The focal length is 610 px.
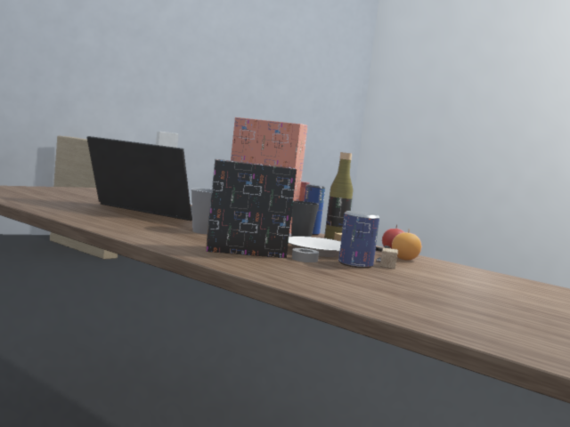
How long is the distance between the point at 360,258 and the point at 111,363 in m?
1.345

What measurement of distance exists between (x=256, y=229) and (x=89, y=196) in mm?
906

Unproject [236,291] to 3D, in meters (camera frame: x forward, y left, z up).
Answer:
(1.043, 0.083, -0.134)

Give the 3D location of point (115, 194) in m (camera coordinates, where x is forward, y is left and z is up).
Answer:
(1.732, 0.478, 0.054)

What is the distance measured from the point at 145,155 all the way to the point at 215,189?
477mm

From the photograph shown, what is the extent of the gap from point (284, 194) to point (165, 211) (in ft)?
1.781

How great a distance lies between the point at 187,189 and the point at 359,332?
0.845 m

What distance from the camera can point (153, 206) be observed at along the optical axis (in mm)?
1685

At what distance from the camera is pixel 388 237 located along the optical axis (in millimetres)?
1475

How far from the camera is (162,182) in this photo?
1635 mm

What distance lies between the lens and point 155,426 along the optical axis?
178.9 centimetres

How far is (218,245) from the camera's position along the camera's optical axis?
1.234m

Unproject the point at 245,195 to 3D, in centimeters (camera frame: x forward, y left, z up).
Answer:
(122.9, 8.0, 3.7)

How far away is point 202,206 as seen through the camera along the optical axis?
1436 millimetres

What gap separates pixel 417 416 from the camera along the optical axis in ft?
6.691

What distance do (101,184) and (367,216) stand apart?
86.4 centimetres

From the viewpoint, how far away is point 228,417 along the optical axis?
1.893 m

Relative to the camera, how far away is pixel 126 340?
2487 mm
